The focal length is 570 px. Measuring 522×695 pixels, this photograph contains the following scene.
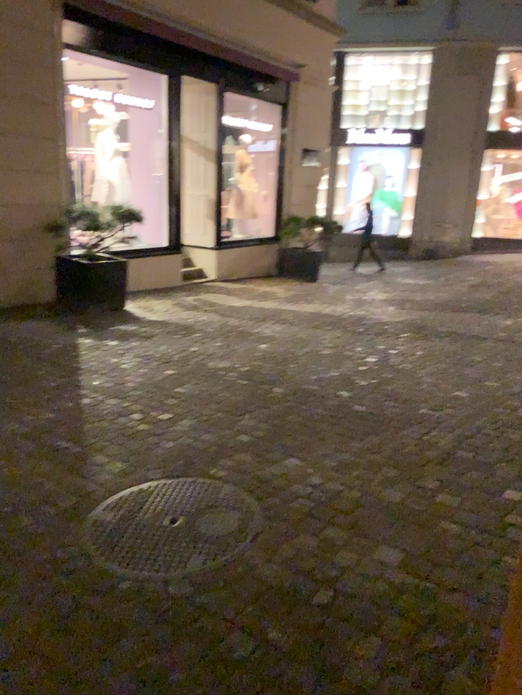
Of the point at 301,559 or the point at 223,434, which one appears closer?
the point at 301,559

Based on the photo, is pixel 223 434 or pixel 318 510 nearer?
pixel 318 510

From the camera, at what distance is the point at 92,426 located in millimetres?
3148

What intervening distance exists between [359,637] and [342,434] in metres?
1.51

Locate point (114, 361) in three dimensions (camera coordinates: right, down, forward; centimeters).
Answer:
(-110, 16, 432)

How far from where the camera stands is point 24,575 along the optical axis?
193 centimetres

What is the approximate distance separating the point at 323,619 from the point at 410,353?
324 cm

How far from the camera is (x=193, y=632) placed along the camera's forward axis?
1.67 metres

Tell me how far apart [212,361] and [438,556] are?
8.64 feet

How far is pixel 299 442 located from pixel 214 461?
49 cm

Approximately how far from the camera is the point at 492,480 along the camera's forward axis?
2.63 m

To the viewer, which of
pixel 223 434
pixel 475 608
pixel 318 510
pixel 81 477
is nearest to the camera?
pixel 475 608

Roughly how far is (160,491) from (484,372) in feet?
9.19

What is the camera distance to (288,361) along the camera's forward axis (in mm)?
4418

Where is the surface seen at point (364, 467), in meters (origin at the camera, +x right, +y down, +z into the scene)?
(0.50, 0.60, 2.72)

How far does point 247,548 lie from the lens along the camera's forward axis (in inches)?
81.0

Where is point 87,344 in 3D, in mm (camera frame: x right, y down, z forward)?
(-1428, 41, 4734)

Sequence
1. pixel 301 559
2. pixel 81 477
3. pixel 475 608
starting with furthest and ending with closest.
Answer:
pixel 81 477 → pixel 301 559 → pixel 475 608

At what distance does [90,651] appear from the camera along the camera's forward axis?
1616 mm

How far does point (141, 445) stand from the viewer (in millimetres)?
2916

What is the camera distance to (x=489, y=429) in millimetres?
3238

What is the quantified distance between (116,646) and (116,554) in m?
0.44
